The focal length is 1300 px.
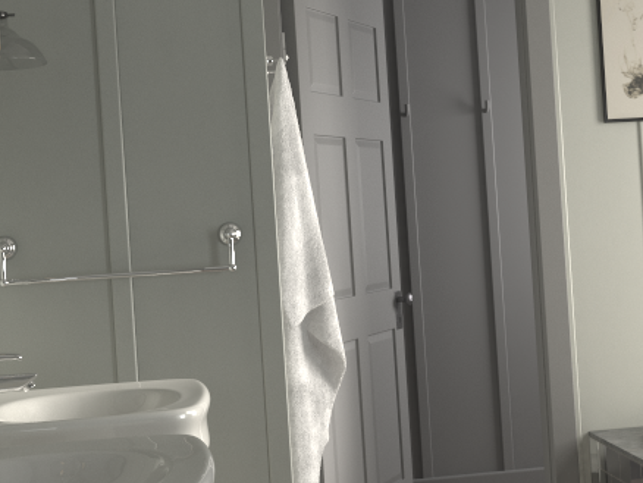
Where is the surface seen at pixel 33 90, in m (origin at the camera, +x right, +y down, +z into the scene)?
(-0.70, -0.37, 3.22)

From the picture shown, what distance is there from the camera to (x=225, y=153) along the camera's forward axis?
327 cm

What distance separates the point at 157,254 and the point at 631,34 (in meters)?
2.01

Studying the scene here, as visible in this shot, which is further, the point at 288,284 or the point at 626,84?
the point at 626,84

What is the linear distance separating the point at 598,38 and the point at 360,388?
1.50 meters

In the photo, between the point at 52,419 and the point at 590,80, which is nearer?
the point at 52,419

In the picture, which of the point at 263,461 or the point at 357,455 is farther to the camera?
the point at 357,455

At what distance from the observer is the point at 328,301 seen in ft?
11.3

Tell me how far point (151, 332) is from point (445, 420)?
2.68 m

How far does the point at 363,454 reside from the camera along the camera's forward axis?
470 centimetres

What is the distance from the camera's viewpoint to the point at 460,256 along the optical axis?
5694 mm

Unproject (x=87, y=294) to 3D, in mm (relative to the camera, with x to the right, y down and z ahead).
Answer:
(-574, 129, 3240)

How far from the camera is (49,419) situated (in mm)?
2872

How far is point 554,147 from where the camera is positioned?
4366 mm

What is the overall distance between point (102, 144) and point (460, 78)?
2745mm

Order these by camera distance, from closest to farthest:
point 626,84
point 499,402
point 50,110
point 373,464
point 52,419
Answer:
point 52,419 → point 50,110 → point 626,84 → point 373,464 → point 499,402

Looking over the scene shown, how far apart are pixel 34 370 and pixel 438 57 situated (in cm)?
295

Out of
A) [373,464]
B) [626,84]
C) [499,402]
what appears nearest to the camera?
[626,84]

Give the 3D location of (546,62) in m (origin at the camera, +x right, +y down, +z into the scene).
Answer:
(0.77, -0.61, 4.36)

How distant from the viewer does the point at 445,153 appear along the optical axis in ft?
18.6

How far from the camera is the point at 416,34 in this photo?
5.67 meters

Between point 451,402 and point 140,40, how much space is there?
2.91m

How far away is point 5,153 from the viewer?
10.6 feet
